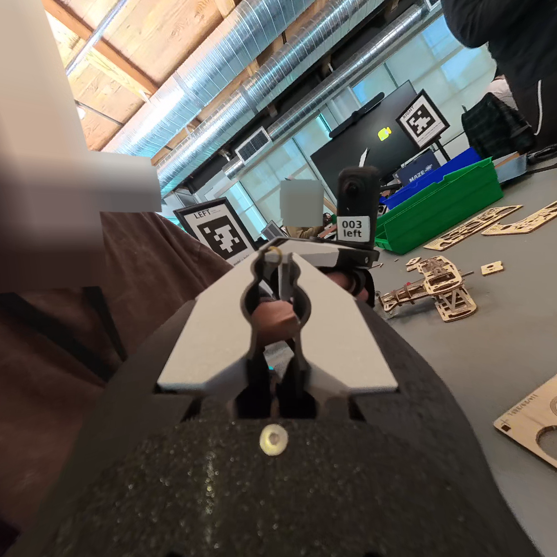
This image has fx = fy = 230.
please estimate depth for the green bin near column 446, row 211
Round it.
23 inches
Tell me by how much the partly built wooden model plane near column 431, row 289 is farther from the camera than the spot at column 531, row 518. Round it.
7 inches
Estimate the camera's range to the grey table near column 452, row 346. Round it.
10 inches
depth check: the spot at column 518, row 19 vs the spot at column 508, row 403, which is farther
the spot at column 518, row 19
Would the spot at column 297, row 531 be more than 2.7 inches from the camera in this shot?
no
